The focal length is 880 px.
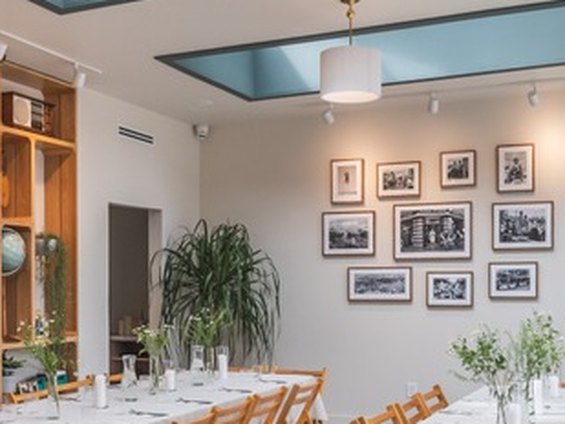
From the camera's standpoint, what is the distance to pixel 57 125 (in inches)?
280

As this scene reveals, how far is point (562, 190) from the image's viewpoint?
298 inches

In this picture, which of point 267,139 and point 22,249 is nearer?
point 22,249

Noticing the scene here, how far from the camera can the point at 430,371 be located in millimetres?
7881

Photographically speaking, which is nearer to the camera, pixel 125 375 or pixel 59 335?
pixel 125 375

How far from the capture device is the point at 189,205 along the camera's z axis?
879 cm

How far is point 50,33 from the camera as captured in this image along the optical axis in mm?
5765

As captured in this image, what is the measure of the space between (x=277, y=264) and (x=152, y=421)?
4.37m

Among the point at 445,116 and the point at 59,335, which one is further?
the point at 445,116

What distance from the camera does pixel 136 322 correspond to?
8767 mm

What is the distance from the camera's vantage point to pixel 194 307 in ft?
26.9

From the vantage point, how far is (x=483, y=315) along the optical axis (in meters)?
7.77

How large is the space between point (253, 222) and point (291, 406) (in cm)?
338

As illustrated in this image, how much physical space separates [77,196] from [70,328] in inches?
41.4

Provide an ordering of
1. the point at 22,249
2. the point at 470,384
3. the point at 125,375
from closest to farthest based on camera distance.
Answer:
the point at 125,375, the point at 22,249, the point at 470,384

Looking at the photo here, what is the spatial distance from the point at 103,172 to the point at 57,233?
75 cm

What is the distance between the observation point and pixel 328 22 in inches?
222

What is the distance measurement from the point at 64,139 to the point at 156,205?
4.62ft

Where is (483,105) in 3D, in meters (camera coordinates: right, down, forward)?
(1.77, -0.93, 7.86)

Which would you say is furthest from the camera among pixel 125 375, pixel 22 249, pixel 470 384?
pixel 470 384

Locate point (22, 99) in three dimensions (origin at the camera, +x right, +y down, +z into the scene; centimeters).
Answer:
(-190, -81, 647)

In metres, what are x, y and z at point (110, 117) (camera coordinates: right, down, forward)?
(-1.48, -0.80, 7.61)

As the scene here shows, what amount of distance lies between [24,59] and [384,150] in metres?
3.38
